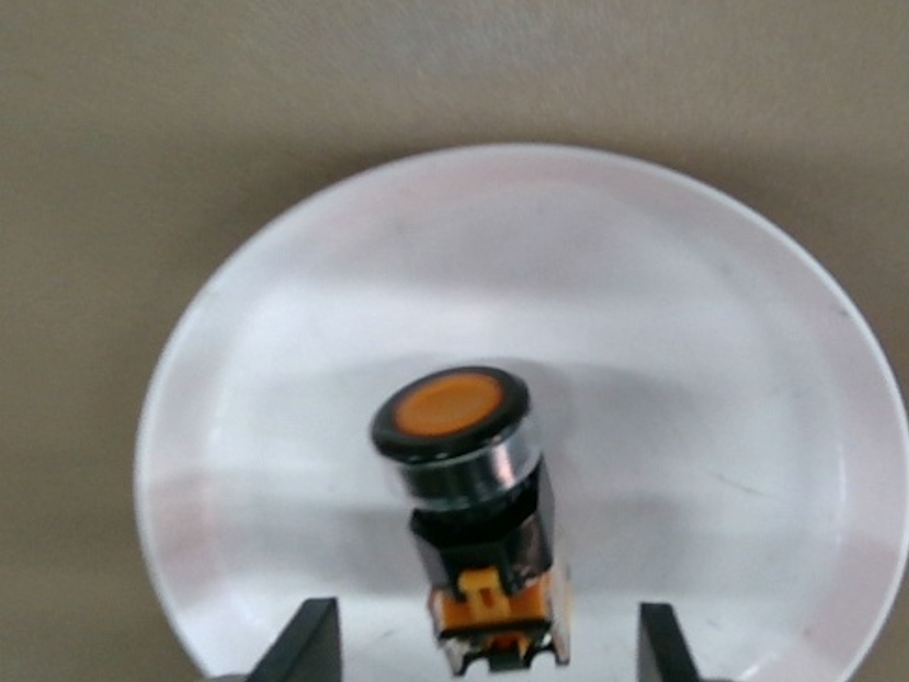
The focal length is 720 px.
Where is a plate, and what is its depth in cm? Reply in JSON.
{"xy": [723, 353], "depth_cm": 16.6}
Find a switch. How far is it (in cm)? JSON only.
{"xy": [472, 500], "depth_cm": 14.3}
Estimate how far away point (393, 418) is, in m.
0.148
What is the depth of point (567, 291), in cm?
16.1
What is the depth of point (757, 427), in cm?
17.4
